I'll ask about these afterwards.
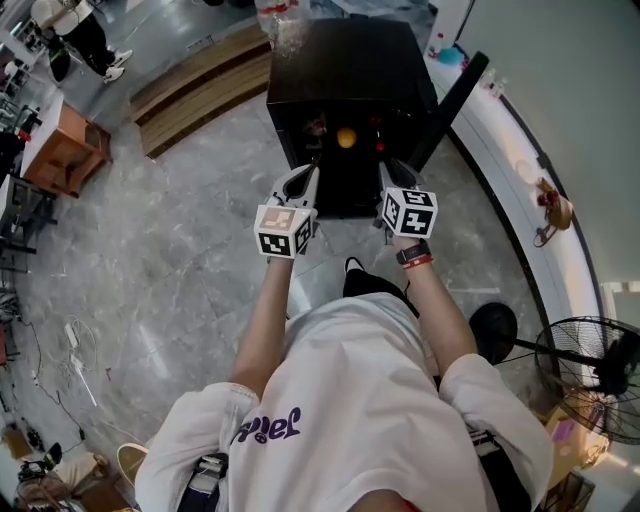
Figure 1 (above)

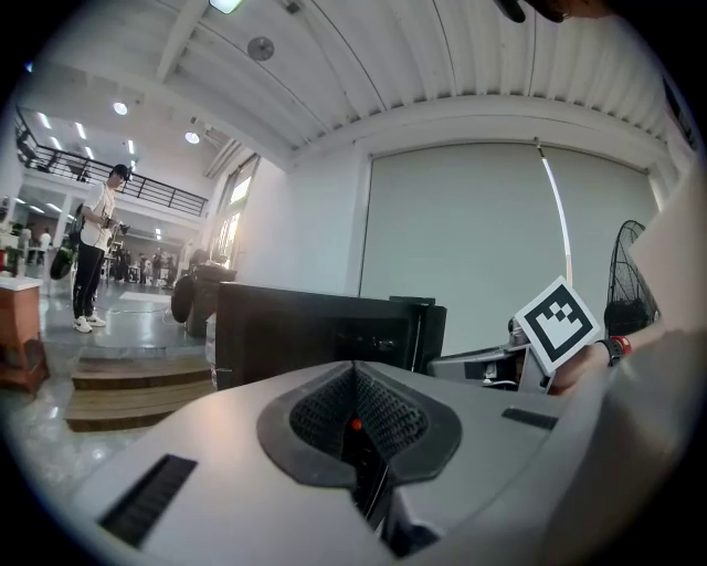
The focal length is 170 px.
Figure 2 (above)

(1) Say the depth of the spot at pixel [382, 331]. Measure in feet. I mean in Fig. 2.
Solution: 1.2
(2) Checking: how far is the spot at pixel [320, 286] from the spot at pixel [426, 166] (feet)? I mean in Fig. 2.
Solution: 5.4
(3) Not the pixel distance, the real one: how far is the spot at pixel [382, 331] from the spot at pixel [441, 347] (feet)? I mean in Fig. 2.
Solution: 0.5
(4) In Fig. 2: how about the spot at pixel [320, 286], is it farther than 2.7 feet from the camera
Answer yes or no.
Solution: yes
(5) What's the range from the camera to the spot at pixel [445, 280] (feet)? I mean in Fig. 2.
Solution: 4.2
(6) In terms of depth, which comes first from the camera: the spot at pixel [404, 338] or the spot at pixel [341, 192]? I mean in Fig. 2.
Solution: spot at pixel [404, 338]
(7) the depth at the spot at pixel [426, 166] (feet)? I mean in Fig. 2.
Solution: 4.7
